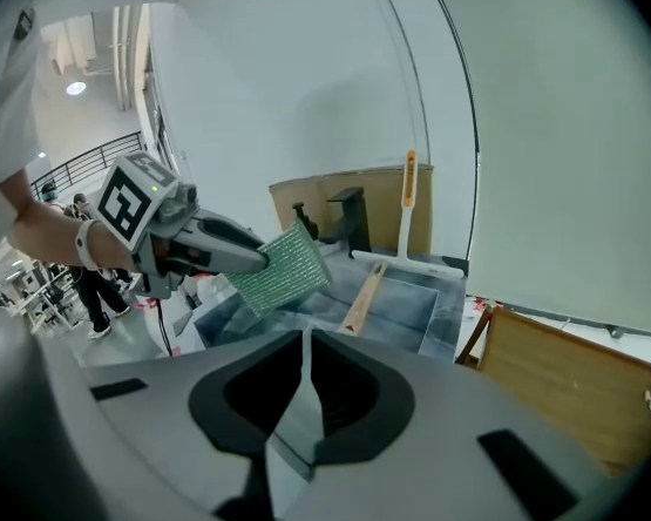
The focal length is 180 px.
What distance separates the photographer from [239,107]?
1.825 ft

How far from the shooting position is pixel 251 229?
1.027 metres

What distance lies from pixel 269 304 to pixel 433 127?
44.0cm

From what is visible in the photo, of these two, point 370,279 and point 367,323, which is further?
point 367,323

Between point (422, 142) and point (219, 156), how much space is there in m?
1.064

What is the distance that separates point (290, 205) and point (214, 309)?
0.455 metres

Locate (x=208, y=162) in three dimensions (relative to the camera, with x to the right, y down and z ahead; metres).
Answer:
(-0.819, -0.683, 0.982)

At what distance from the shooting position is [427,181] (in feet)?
1.073

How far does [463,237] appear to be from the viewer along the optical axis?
1.149ft

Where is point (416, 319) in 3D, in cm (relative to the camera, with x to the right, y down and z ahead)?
(20.5, 13.4, 36.8)

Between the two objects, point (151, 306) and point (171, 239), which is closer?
point (171, 239)

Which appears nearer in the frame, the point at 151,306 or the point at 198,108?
the point at 151,306

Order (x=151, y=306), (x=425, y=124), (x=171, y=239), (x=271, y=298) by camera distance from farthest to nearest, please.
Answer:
(x=151, y=306) → (x=425, y=124) → (x=271, y=298) → (x=171, y=239)

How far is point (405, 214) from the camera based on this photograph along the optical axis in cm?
33.6

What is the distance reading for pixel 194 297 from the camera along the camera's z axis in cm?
108.4

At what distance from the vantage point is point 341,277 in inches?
17.90

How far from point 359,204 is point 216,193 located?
121.8cm

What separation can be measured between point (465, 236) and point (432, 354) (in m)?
0.285

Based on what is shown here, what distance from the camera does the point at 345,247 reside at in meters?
0.500

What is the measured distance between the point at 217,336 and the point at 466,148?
714 mm

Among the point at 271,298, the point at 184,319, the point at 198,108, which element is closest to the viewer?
the point at 271,298

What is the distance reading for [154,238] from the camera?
0.394 ft

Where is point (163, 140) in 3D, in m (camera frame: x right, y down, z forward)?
(-3.484, -2.570, 2.432)
